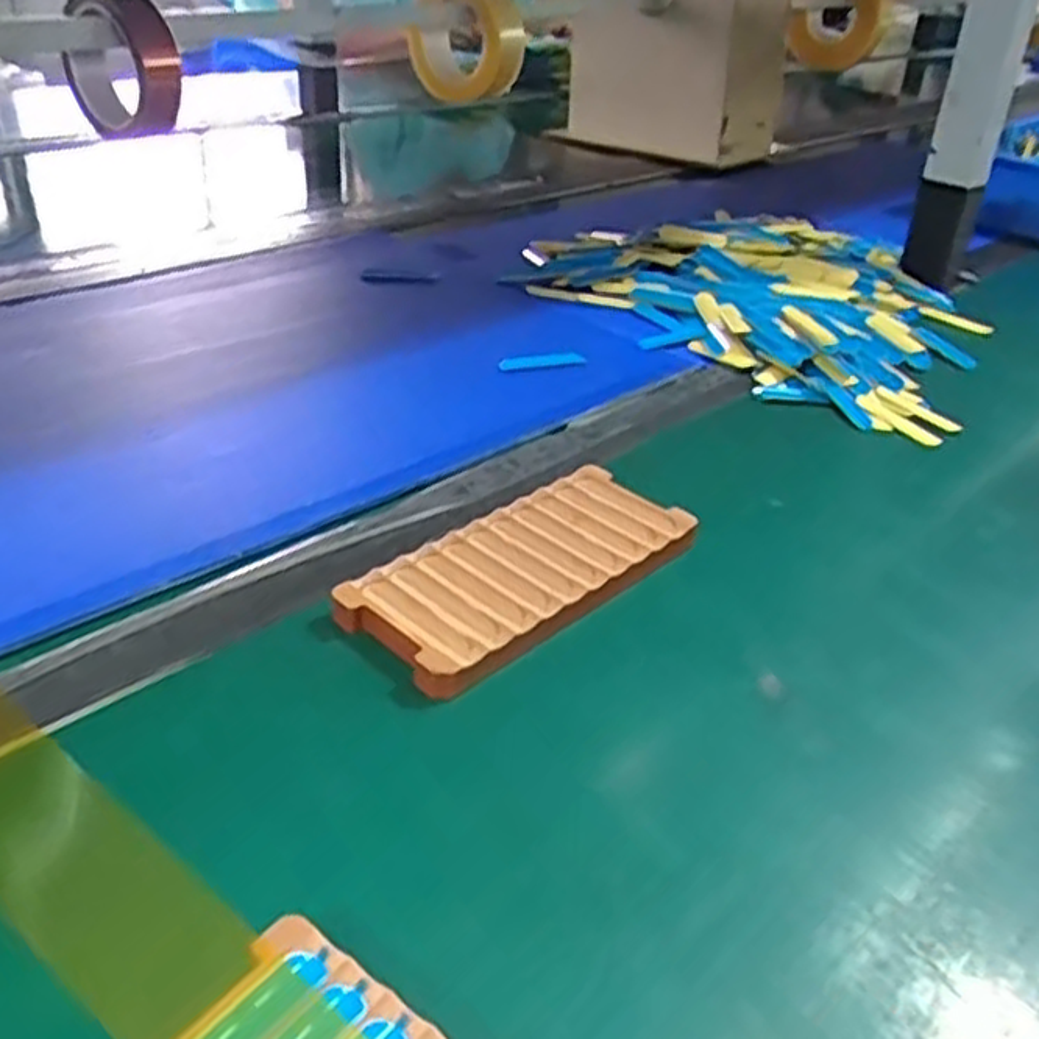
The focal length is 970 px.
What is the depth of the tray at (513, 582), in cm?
45.9
